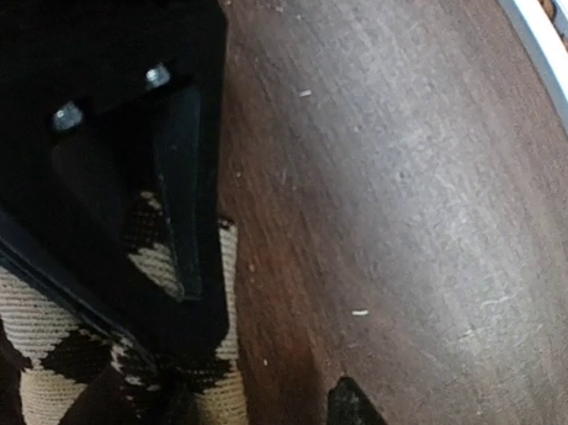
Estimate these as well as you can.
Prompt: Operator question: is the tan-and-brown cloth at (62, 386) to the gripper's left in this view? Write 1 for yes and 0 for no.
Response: 1

